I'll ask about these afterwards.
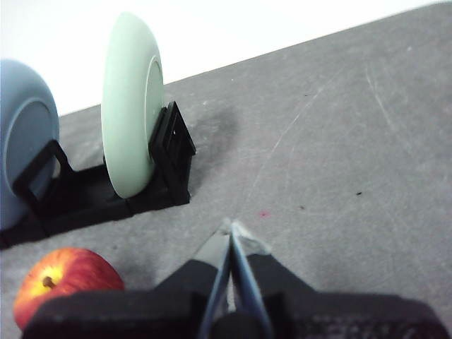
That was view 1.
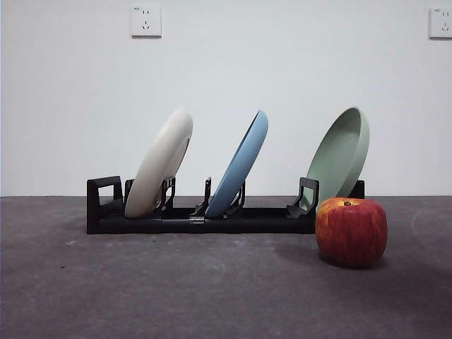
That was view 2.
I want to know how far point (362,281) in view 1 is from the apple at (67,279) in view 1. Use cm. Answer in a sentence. distance from point (362,281) in view 1 to the apple at (67,279) in view 1 is roughly 20.6 centimeters
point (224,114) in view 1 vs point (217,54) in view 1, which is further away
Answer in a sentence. Measured from the camera, the farther of point (224,114) in view 1 and point (217,54) in view 1 is point (217,54) in view 1.
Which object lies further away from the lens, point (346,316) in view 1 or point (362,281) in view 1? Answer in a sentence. Between point (346,316) in view 1 and point (362,281) in view 1, the one lying at greater depth is point (362,281) in view 1.
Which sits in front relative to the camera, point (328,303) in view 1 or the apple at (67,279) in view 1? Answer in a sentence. Between point (328,303) in view 1 and the apple at (67,279) in view 1, the lens is nearest to point (328,303) in view 1.
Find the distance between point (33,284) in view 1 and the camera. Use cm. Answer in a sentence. The camera depth at point (33,284) in view 1 is 23.1 centimeters.
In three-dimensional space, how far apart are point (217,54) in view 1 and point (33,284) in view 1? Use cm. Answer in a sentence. In the real scene, point (217,54) in view 1 and point (33,284) in view 1 are separated by 62.7 centimeters, point to point.
